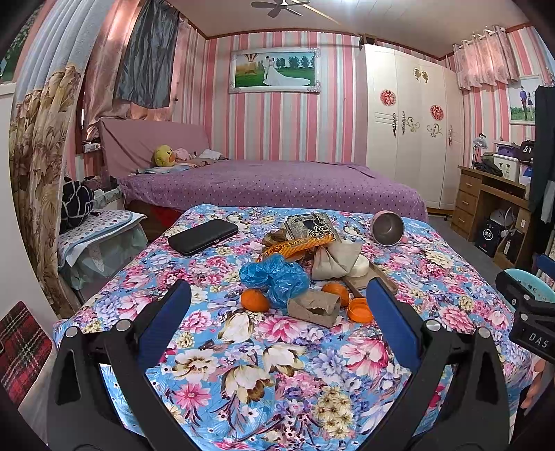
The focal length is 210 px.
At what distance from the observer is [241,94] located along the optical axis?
273.0 centimetres

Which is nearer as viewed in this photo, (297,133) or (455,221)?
(455,221)

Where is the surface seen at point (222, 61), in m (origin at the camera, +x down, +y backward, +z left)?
(-2.447, -2.543, 0.840)

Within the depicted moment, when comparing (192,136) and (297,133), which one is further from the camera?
(297,133)

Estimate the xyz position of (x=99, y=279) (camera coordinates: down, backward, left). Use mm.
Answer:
(186, -486, 566)

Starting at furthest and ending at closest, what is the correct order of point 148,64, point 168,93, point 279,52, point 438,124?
point 279,52 > point 438,124 > point 168,93 > point 148,64

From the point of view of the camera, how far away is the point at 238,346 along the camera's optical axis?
0.20 meters

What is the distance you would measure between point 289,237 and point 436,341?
35.5 cm

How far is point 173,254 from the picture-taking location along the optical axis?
381 mm

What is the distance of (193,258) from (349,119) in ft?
9.92

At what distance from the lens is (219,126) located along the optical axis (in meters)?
2.93

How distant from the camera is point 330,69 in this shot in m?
2.46

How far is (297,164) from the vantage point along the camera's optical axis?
7.232 feet

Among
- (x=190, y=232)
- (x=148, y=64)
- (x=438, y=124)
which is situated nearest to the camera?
(x=190, y=232)

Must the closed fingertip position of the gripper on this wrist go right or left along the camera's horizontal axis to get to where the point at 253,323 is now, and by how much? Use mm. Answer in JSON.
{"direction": "left", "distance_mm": 27}

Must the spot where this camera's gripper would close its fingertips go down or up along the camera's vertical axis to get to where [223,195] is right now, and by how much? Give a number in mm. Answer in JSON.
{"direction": "up", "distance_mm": 179}

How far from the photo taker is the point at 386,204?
1080mm

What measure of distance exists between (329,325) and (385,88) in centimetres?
273.3

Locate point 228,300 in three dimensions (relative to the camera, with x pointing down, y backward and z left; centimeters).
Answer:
(11.0, -27.6, 6.8)

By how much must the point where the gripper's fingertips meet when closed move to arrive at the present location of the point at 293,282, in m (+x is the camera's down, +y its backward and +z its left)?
(0.038, -0.116, -0.020)

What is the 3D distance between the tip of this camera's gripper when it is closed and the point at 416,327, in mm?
87

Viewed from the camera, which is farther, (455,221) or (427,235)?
(455,221)

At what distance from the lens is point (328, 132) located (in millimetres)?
2807

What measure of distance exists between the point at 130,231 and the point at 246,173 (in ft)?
3.05

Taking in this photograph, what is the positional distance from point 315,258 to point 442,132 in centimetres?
293.8

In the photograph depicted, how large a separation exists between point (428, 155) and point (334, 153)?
1349 millimetres

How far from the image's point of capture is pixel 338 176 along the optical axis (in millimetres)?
1468
